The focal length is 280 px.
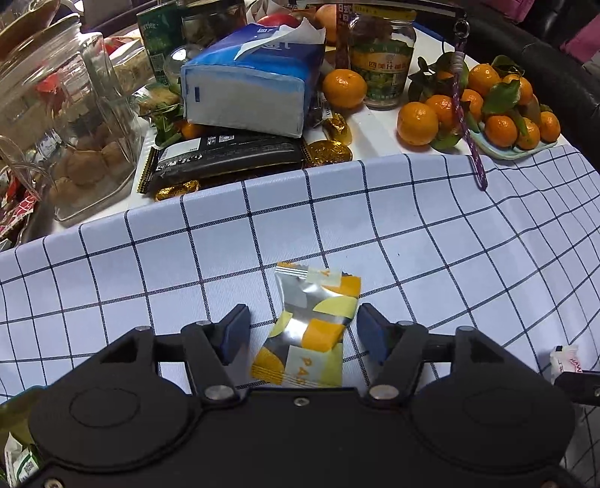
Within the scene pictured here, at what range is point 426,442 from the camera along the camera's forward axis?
4.2 cm

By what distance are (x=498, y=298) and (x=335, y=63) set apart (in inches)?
12.03

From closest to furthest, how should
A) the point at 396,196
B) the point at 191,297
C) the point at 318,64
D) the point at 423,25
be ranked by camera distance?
the point at 191,297 < the point at 396,196 < the point at 318,64 < the point at 423,25

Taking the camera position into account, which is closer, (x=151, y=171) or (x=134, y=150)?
(x=151, y=171)

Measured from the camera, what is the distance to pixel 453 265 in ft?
0.588

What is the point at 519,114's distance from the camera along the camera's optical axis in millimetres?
216

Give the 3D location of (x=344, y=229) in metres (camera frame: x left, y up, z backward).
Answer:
(-0.028, 0.011, -0.191)

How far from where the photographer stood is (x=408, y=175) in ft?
0.650

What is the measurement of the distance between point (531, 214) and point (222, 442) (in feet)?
0.952

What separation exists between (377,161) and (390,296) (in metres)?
0.095

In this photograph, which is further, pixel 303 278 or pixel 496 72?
pixel 496 72

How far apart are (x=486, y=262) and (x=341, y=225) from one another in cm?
11.7

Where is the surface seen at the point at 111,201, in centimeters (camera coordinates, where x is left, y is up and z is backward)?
(18.3, 4.2, -22.0)

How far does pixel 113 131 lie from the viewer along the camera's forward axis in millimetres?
195

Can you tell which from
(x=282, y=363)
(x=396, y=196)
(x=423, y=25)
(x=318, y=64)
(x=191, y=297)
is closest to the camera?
(x=282, y=363)

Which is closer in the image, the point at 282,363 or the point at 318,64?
the point at 282,363

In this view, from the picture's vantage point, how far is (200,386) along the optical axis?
0.061 m

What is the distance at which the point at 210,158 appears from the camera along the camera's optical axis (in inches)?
8.05

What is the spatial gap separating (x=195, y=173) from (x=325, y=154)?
4.20 inches

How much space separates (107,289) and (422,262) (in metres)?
0.223

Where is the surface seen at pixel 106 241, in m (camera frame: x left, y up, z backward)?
(0.135, 0.002, -0.157)

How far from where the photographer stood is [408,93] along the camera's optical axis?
268mm

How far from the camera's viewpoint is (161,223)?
0.541ft
